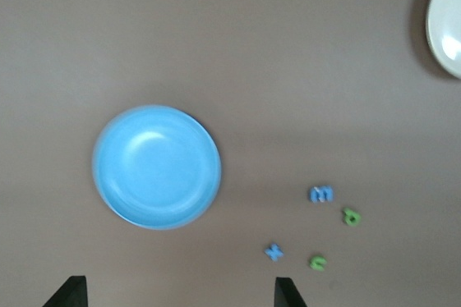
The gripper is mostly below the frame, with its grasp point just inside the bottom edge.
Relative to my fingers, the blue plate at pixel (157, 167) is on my left.
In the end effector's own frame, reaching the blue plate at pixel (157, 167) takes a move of 0.062 m left, 0.043 m up and 0.371 m forward.
